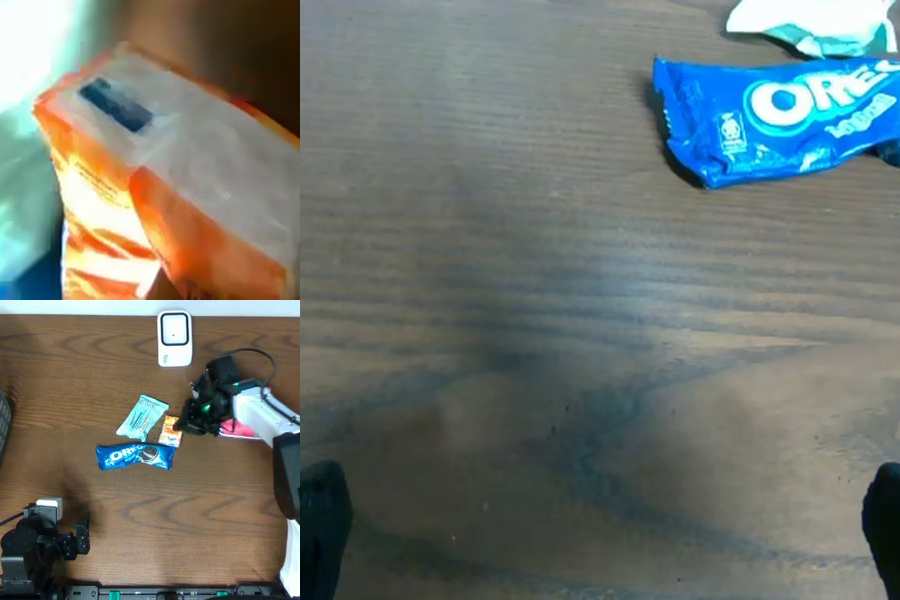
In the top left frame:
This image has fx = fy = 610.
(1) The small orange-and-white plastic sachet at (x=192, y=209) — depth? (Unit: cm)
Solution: 7.9 centimeters
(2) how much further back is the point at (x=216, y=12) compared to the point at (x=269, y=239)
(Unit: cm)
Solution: 3.5 centimeters
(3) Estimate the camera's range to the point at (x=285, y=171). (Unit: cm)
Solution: 8.1 centimeters
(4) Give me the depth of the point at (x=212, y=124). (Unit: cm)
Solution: 8.7 centimeters
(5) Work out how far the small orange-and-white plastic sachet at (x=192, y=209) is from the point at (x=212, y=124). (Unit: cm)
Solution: 1.4 centimeters
